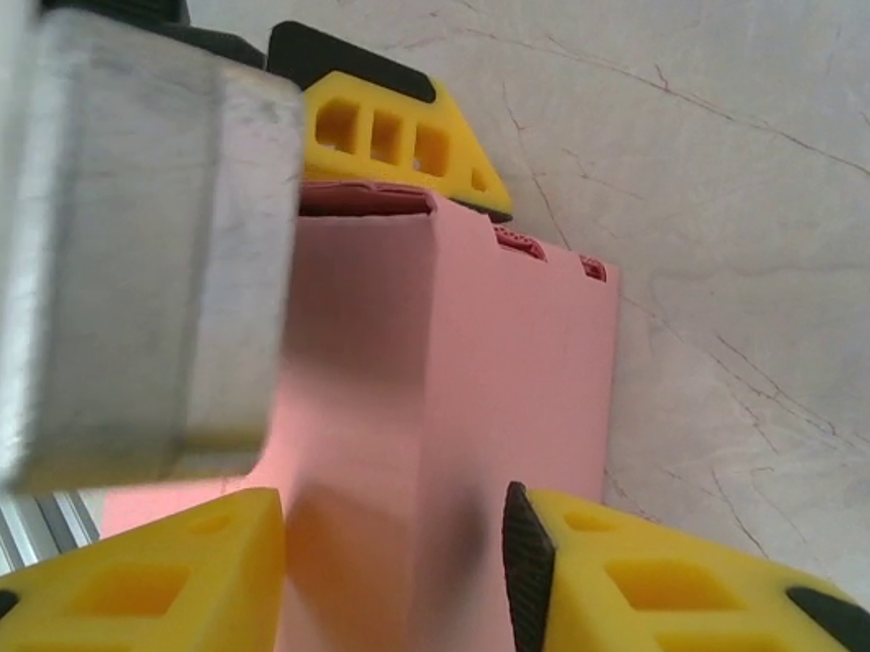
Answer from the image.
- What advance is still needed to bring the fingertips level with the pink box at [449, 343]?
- 0.8 cm.
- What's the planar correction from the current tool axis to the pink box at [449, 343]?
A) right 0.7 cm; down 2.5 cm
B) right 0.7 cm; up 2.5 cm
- B
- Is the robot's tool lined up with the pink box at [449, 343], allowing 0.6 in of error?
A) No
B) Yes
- A
